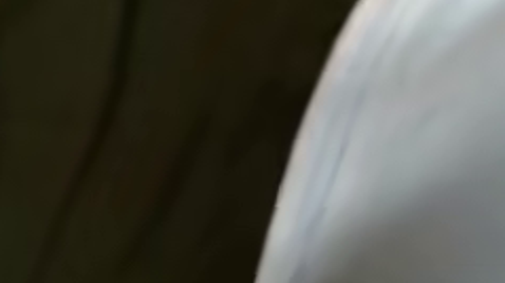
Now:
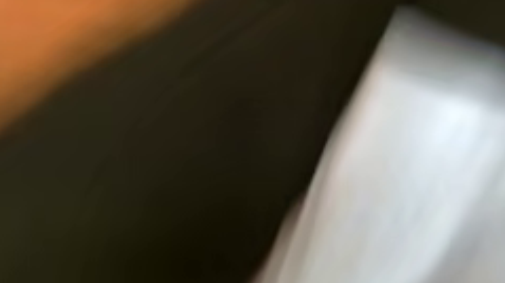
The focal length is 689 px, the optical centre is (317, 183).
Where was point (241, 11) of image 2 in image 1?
out of view
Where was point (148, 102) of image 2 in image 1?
out of view
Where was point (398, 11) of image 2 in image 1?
out of view
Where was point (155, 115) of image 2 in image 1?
out of view
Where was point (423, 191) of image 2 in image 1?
out of view
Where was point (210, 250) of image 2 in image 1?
out of view
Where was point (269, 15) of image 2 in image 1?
out of view
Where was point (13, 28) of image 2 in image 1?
out of view
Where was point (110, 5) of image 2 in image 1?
out of view
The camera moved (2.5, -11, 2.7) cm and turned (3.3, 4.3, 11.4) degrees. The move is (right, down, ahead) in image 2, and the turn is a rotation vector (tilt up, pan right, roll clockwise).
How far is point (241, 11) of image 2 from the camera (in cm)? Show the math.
In image 1: out of view, so can't triangulate
Depth ~ 22.3 cm
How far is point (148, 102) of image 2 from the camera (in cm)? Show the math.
In image 1: out of view, so can't triangulate
Depth ~ 23.0 cm
